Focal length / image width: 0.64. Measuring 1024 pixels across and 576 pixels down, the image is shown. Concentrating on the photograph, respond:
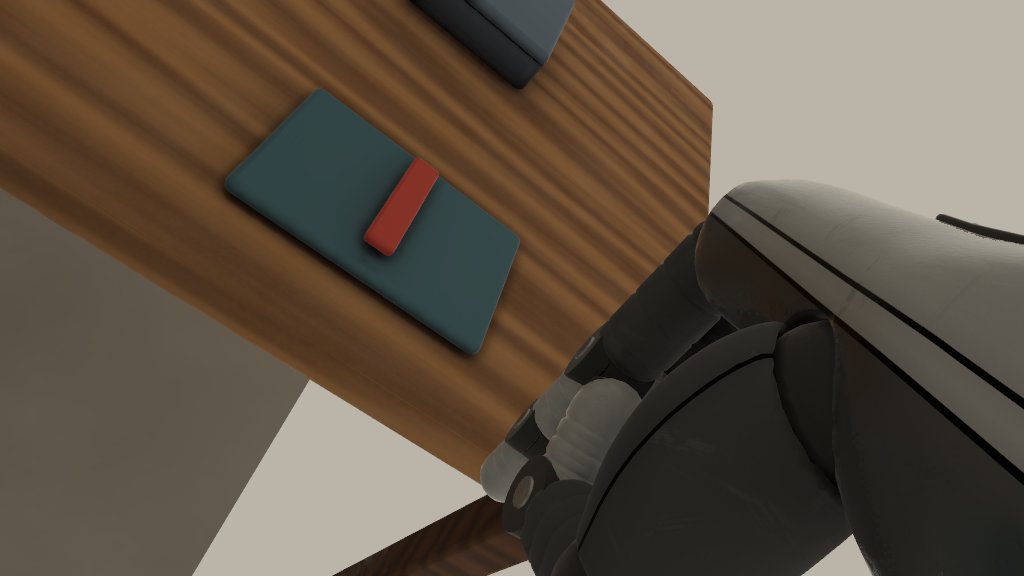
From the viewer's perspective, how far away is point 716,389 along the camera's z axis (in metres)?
0.083

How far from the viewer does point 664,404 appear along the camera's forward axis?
0.089 m

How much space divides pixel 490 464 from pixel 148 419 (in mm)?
1035

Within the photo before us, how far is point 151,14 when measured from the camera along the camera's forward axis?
16.10 inches

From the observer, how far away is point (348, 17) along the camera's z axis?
527 mm

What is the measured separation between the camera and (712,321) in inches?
5.46

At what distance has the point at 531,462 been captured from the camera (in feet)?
0.458

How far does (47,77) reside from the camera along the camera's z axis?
34.6 cm

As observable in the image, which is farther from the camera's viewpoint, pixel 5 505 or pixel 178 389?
pixel 178 389

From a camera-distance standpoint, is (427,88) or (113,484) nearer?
(427,88)

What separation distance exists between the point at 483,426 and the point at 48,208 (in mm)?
261

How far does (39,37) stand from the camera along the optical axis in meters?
0.355

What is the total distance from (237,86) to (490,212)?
19.4 cm

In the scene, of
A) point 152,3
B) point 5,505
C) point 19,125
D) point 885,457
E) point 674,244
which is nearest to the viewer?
point 885,457

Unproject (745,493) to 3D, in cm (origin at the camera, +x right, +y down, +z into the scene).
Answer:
(2.8, 2.5, 7.9)

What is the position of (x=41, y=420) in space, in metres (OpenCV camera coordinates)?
(-0.670, 0.189, 0.940)

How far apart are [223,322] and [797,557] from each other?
351 mm

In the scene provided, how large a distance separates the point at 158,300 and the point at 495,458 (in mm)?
1133

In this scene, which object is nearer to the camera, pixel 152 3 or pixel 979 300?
pixel 979 300

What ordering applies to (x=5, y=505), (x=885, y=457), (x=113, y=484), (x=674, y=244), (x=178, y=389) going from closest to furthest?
1. (x=885, y=457)
2. (x=674, y=244)
3. (x=5, y=505)
4. (x=113, y=484)
5. (x=178, y=389)

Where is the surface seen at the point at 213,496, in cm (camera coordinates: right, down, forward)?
(-46.2, 32.3, 102.3)

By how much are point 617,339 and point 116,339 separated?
44.25 inches

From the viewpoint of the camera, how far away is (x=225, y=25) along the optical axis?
442mm
